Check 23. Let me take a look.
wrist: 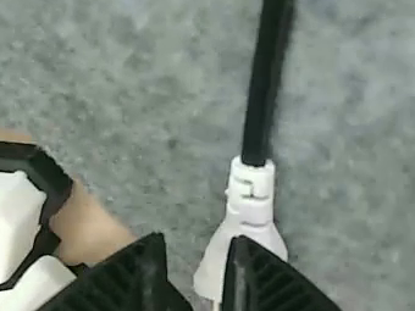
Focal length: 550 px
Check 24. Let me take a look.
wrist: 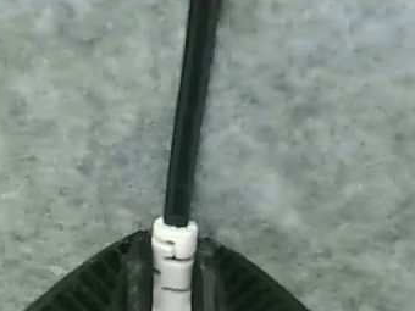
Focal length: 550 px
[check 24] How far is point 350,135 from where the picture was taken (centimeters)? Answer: 11
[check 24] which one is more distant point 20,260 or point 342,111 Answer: point 20,260
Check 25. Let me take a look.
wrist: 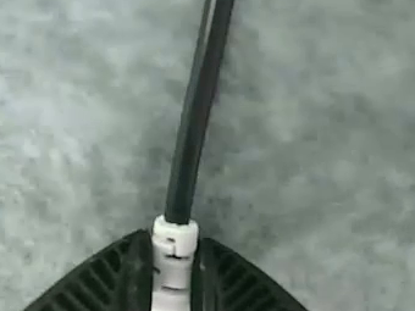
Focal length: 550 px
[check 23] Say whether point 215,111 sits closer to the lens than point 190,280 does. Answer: yes
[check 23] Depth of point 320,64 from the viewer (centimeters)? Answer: 10
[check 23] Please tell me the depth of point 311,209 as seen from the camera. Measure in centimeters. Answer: 12
